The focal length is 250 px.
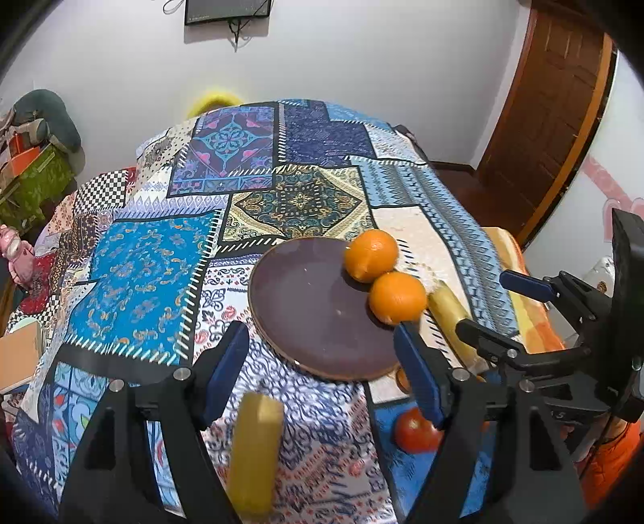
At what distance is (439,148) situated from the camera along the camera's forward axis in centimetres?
171.0

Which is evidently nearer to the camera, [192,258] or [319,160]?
[192,258]

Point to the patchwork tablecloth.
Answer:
[152,262]

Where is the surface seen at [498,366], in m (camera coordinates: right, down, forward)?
(0.106, 0.064, 0.111)

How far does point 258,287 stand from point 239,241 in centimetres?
10.7

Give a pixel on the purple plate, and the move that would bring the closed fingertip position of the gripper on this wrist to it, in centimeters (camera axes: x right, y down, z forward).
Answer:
(305, 315), offset (-1.8, 2.3, 12.6)

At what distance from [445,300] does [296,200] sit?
274mm

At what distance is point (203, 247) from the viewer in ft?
1.037

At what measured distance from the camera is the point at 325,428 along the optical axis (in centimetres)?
17.6

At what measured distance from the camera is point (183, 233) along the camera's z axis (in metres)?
0.341

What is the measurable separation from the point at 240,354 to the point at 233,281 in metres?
0.181

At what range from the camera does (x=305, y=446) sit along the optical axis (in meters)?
0.163

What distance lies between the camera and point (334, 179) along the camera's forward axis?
1.431ft

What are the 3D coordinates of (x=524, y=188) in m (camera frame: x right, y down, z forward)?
(1.599, -0.569, 1.425)

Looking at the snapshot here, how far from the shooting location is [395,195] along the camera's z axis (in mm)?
435

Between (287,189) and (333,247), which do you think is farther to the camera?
(287,189)

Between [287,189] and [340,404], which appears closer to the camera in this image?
[340,404]

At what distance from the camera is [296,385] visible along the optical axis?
20.3cm
